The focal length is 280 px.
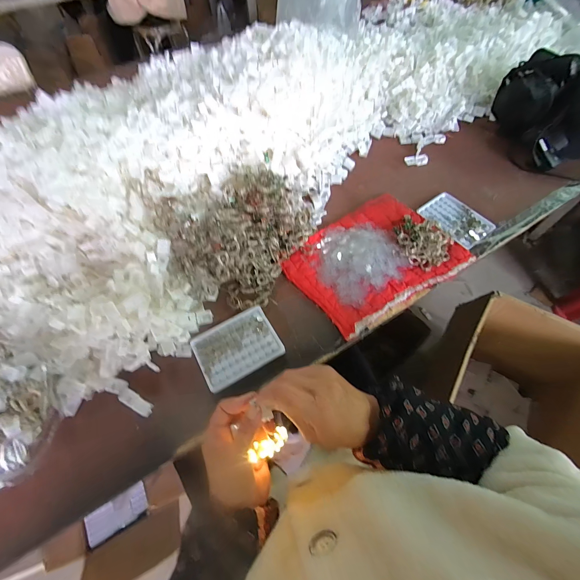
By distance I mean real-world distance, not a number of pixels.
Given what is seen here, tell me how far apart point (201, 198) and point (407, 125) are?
56.5 cm

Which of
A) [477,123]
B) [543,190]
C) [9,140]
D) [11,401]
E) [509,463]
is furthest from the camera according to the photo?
[477,123]

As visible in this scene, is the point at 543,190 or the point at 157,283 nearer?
the point at 157,283

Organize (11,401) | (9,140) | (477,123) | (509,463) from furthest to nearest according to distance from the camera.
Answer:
(477,123)
(9,140)
(11,401)
(509,463)

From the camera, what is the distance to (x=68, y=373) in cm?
43.4

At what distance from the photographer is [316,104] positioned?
65.2cm

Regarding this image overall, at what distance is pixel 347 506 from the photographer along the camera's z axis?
269mm

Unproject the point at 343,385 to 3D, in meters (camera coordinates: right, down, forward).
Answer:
(0.055, 0.098, 0.293)

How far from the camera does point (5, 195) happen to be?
47.8cm

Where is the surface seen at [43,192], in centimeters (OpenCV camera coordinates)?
(-39.7, -15.8, 45.9)

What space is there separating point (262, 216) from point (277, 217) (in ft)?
0.097

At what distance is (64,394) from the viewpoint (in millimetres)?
430

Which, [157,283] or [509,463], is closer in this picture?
[509,463]

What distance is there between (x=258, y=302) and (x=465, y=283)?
124.0 cm

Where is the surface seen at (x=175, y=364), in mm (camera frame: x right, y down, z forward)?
(-187, 122, 467)

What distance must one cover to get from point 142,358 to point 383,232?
50.0 cm

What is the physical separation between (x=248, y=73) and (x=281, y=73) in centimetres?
6.9

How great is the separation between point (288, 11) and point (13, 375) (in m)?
1.116

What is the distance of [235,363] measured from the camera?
45.4 cm

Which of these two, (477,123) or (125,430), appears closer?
(125,430)

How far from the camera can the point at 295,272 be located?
542mm

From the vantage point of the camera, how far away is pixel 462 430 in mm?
313

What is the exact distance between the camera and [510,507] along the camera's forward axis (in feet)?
0.695
